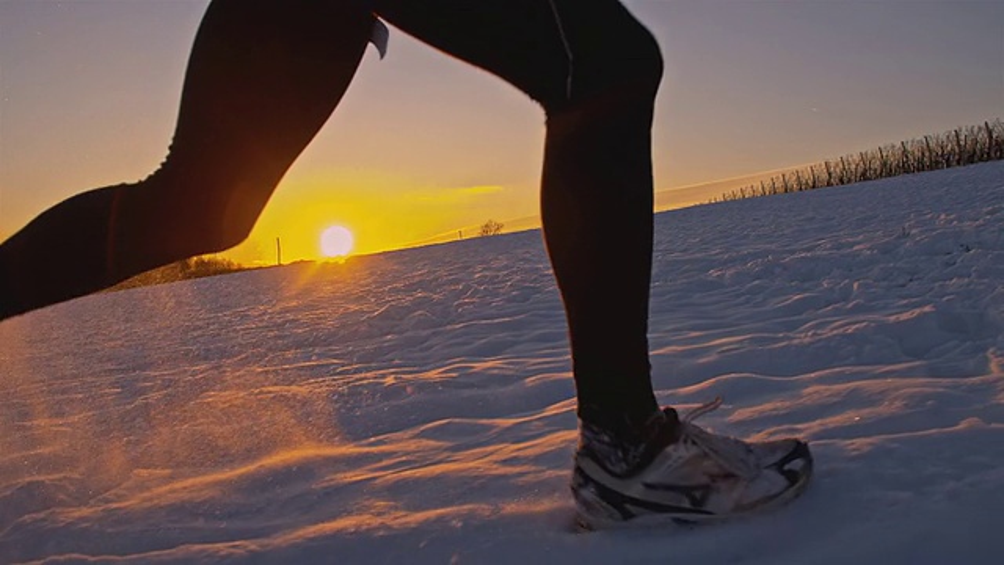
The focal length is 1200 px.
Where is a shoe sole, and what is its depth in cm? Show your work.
Pixel: (697, 517)
Edges: (578, 529), (803, 492)
Size in the image = √((803 - 578)² + (529 - 492)²) = 228 px
Physical size ≈ 26.9 cm
Depth = focal length · physical size / size in the image = 1200 · 26.9 / 228 = 141.6 cm
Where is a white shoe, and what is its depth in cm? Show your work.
Pixel: (681, 474)
Edges: (571, 481), (810, 468)
Size in the image = √((810 - 571)² + (481 - 468)²) = 239 px
Physical size ≈ 28.1 cm
Depth = focal length · physical size / size in the image = 1200 · 28.1 / 239 = 141.1 cm
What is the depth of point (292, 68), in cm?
149.0
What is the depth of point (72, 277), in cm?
149.2
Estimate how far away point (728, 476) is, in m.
1.41
